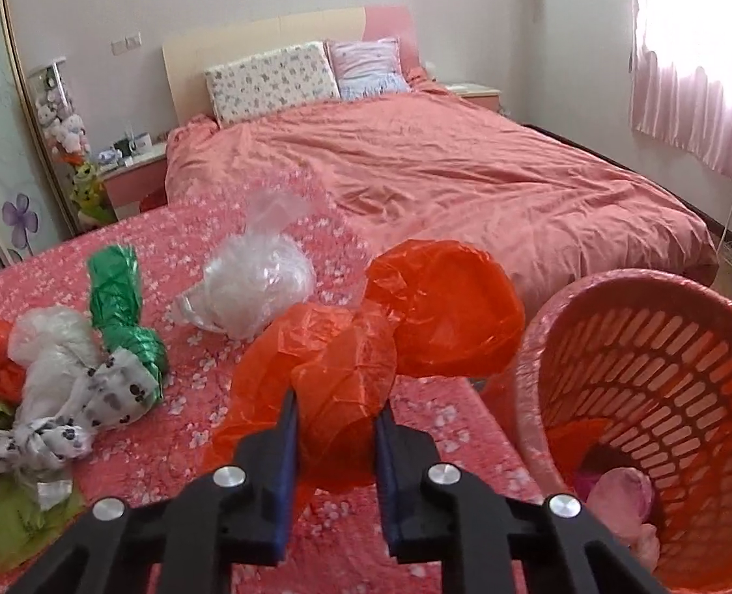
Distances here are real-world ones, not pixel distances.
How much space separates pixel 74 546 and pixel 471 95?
2611 mm

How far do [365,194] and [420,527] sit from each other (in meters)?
1.006

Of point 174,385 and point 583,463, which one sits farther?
point 583,463

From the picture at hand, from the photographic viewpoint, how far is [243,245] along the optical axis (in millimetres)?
244

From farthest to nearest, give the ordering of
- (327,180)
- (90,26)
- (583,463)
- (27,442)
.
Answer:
(90,26) > (327,180) > (583,463) > (27,442)

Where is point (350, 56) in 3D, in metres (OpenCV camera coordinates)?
(-0.065, -1.388, 2.007)

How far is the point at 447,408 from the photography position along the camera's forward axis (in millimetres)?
201

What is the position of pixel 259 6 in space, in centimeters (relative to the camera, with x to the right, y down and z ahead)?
(-57.8, -169.2, 180.5)

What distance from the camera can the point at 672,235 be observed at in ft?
2.659

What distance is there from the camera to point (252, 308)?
0.239 metres

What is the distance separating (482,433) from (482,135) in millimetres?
1451

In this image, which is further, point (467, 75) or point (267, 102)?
point (467, 75)

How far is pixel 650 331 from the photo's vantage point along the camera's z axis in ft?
1.008

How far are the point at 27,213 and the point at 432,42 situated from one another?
268.4cm

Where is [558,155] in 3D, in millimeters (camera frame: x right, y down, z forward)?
(674, -490, 1213)

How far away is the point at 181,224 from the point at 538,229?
0.692 meters

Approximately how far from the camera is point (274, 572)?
0.136 metres

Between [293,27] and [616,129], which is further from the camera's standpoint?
[616,129]

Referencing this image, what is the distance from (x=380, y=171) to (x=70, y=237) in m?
2.073

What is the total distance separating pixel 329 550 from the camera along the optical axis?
145 millimetres

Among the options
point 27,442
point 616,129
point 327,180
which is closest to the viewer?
point 27,442

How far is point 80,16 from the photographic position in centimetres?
138.8

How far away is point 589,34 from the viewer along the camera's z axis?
197.2 centimetres
